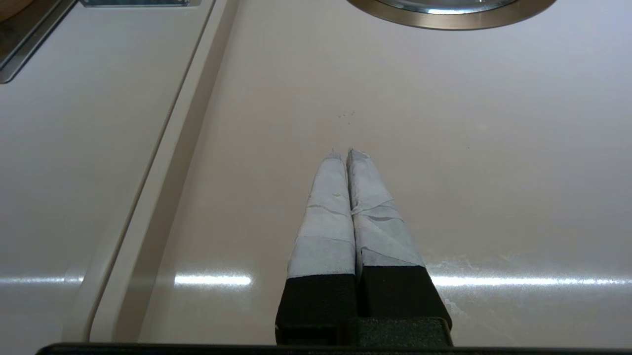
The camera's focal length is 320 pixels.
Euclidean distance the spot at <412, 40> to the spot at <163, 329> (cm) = 36.2
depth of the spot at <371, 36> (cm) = 36.9
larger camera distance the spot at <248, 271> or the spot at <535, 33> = spot at <535, 33>
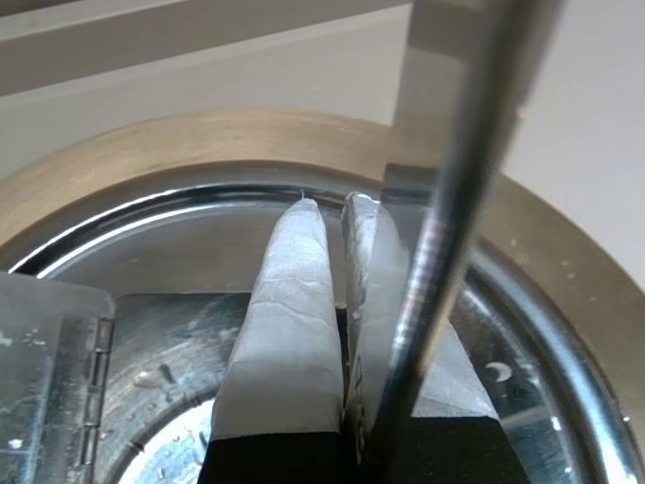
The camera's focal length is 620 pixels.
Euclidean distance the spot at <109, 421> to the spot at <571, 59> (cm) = 26.3
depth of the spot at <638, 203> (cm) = 26.0
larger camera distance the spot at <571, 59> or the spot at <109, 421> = spot at <571, 59>
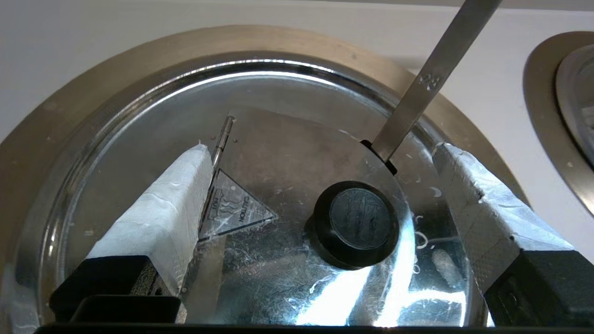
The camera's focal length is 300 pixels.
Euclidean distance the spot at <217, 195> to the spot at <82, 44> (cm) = 15.7
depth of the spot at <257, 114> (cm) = 20.2
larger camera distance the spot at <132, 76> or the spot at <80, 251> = spot at <132, 76>
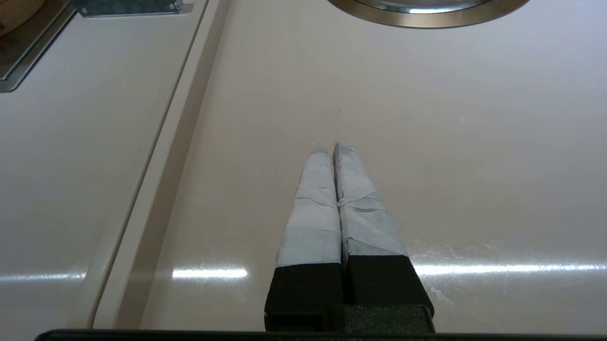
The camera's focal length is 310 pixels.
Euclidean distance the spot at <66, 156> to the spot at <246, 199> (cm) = 19.8
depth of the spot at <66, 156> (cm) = 30.1
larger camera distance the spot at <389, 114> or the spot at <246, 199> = spot at <389, 114>
